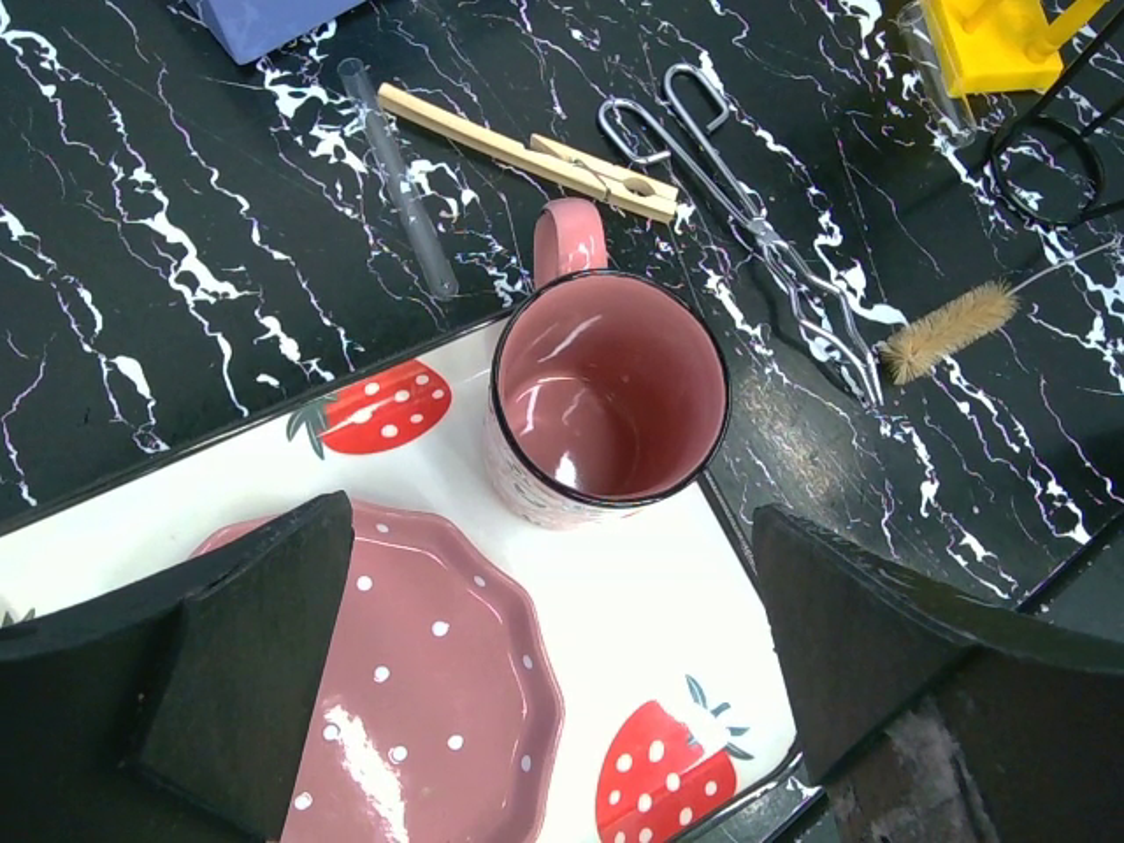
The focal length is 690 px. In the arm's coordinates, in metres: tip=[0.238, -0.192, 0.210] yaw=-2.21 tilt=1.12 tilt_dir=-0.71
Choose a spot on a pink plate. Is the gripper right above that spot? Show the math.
Pink plate: at (434, 727)
Where the gripper would land: (503, 565)
Offset right in the image ~ -0.029 m
Offset up in the image ~ -0.073 m
Image right, in the arm's axes = (cos(yaw), sin(yaw)) = (cos(-2.21), sin(-2.21)) = (-0.597, -0.803)
Image up, in the arm's axes = (-sin(yaw), cos(yaw)) = (0.803, -0.597)
Move = offset right * image right + offset up * image up = -0.029 * (-0.597, -0.803) + (-0.073) * (0.803, -0.597) = (-0.041, 0.067) m
Goal = tip + move = (0.238, -0.192) + (-0.041, 0.067) = (0.197, -0.125) m
Length of the move = sqrt((-0.041)**2 + 0.067**2) = 0.079 m
Lined up (within 0.02 m)? 0.079 >= 0.02, so no
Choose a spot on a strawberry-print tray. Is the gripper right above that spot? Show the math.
Strawberry-print tray: at (657, 641)
Where the gripper would land: (503, 565)
Offset right in the image ~ 0.077 m
Offset up in the image ~ -0.035 m
Image right, in the arm's axes = (cos(yaw), sin(yaw)) = (cos(-2.21), sin(-2.21)) = (-0.597, -0.803)
Image up, in the arm's axes = (-sin(yaw), cos(yaw)) = (0.803, -0.597)
Move = offset right * image right + offset up * image up = 0.077 * (-0.597, -0.803) + (-0.035) * (0.803, -0.597) = (-0.074, -0.041) m
Goal = tip + move = (0.238, -0.192) + (-0.074, -0.041) = (0.164, -0.233) m
Length of the move = sqrt((-0.074)**2 + (-0.041)**2) = 0.085 m
Lined up (within 0.02 m)? 0.085 >= 0.02, so no
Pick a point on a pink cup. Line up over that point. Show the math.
Pink cup: at (610, 385)
Where the gripper would land: (503, 565)
Offset right in the image ~ 0.049 m
Offset up in the image ~ 0.087 m
Image right, in the arm's axes = (cos(yaw), sin(yaw)) = (cos(-2.21), sin(-2.21)) = (-0.597, -0.803)
Image up, in the arm's axes = (-sin(yaw), cos(yaw)) = (0.803, -0.597)
Move = offset right * image right + offset up * image up = 0.049 * (-0.597, -0.803) + 0.087 * (0.803, -0.597) = (0.041, -0.091) m
Goal = tip + move = (0.238, -0.192) + (0.041, -0.091) = (0.279, -0.283) m
Length of the move = sqrt(0.041**2 + (-0.091)**2) = 0.100 m
Lined up to begin with (within 0.02 m)? 0.100 >= 0.02, so no
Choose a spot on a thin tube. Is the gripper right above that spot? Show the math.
Thin tube: at (439, 276)
Where the gripper would land: (503, 565)
Offset right in the image ~ -0.039 m
Offset up in the image ~ 0.150 m
Image right, in the arm's axes = (cos(yaw), sin(yaw)) = (cos(-2.21), sin(-2.21)) = (-0.597, -0.803)
Image up, in the arm's axes = (-sin(yaw), cos(yaw)) = (0.803, -0.597)
Move = offset right * image right + offset up * image up = -0.039 * (-0.597, -0.803) + 0.150 * (0.803, -0.597) = (0.144, -0.058) m
Goal = tip + move = (0.238, -0.192) + (0.144, -0.058) = (0.382, -0.250) m
Length of the move = sqrt(0.144**2 + (-0.058)**2) = 0.155 m
Lined up (within 0.02 m)? 0.155 >= 0.02, so no
